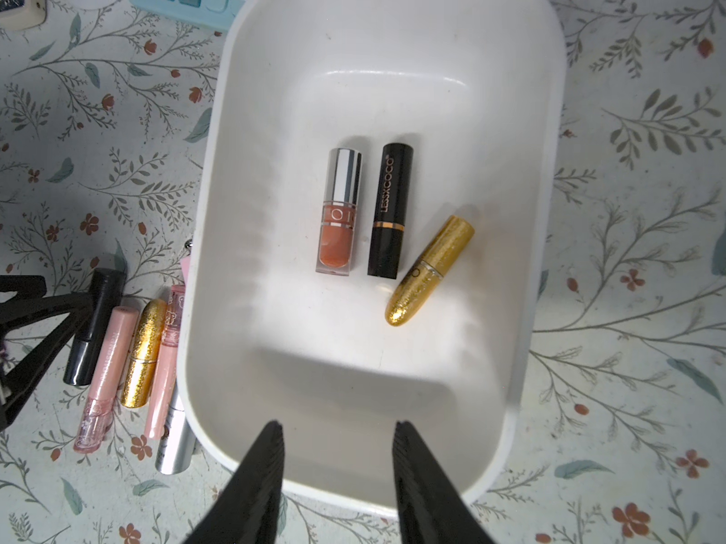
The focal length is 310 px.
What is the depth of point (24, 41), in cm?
26.0
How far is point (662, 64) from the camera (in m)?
0.19
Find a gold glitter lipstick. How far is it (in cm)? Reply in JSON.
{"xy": [145, 342], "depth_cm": 22.5}
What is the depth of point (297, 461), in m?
0.17
